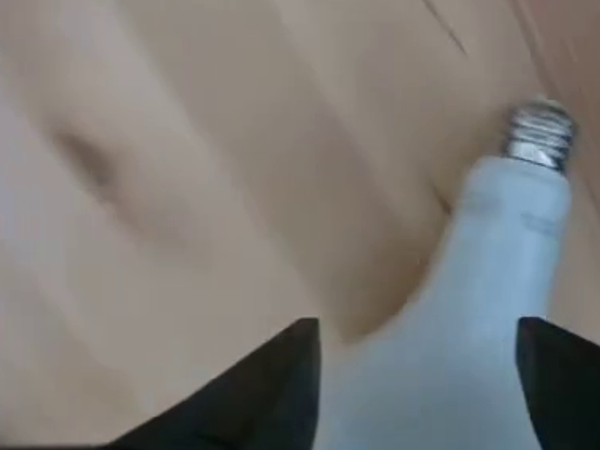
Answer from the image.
* **distance camera to the point at (477,21):** 15.2 cm.
* **the point at (8,425) z distance from camera:** 23.0 cm.
* **the point at (187,306) depth value:** 19.9 cm.
* **the point at (227,243) depth value:** 18.8 cm.
* **the point at (124,232) depth from viewpoint:** 19.4 cm.
* **the point at (186,192) distance from viewpoint:** 18.5 cm.
